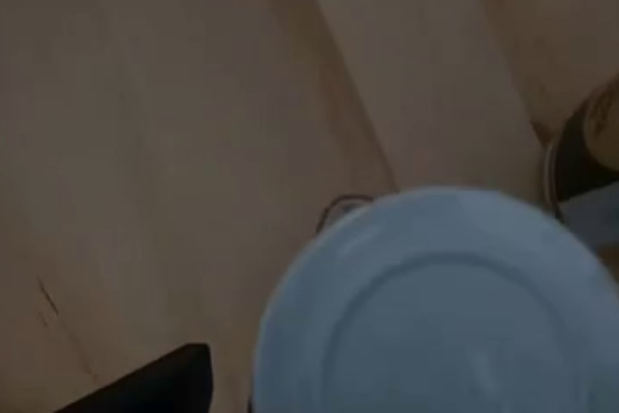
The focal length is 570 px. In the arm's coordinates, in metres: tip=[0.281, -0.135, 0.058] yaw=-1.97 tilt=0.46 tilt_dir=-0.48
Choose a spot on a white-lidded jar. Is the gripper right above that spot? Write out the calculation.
White-lidded jar: at (447, 383)
Where the gripper would land: (400, 373)
Offset right in the image: about -0.001 m
Offset up in the image: about 0.002 m
Image right, in the arm's axes = (cos(yaw), sin(yaw)) = (cos(-1.97), sin(-1.97)) = (-0.389, -0.921)
Image up, in the arm's axes = (-sin(yaw), cos(yaw)) = (0.921, -0.389)
Move = offset right * image right + offset up * image up = -0.001 * (-0.389, -0.921) + 0.002 * (0.921, -0.389) = (0.002, 0.000) m
Goal = tip + move = (0.281, -0.135) + (0.002, 0.000) = (0.283, -0.135) m
Length of the move = sqrt(0.002^2 + 0.000^2) = 0.002 m
Lined up (within 0.02 m)? 0.002 < 0.02, so yes
